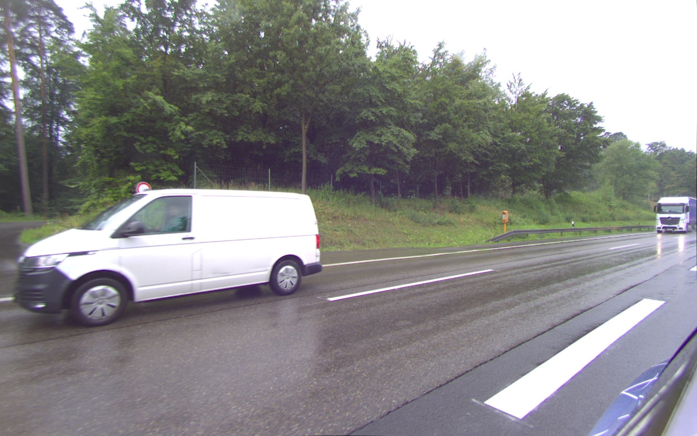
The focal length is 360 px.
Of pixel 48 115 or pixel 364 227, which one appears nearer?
pixel 364 227

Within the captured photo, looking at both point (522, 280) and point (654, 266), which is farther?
point (654, 266)

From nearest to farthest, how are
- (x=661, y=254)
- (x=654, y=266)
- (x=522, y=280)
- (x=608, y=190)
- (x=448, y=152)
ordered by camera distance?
(x=522, y=280), (x=654, y=266), (x=661, y=254), (x=448, y=152), (x=608, y=190)

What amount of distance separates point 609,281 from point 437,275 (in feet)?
12.6

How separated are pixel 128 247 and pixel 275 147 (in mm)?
19916

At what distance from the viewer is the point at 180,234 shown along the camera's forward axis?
5.67 m

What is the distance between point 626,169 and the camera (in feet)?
222

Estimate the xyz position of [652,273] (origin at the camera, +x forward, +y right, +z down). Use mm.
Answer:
(9538, 8180, 1516)

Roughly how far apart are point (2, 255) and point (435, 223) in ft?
69.1

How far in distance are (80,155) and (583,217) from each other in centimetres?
4547

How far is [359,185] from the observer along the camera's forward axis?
127 feet

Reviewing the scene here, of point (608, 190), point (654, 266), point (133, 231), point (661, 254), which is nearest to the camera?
point (133, 231)

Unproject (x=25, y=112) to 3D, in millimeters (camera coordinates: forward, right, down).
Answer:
(45488, -40168, -12318)

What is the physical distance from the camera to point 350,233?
17.7 meters

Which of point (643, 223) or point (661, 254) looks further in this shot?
point (643, 223)

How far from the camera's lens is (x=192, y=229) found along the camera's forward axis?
19.3ft

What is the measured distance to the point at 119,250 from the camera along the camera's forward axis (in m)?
5.12

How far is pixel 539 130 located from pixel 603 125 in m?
16.4

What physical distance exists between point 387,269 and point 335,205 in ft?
33.9

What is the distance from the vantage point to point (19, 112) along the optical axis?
37.0 meters

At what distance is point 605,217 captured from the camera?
144 ft

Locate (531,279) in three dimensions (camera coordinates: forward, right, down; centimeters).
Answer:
(853, 444, 149)

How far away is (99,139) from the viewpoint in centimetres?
1784
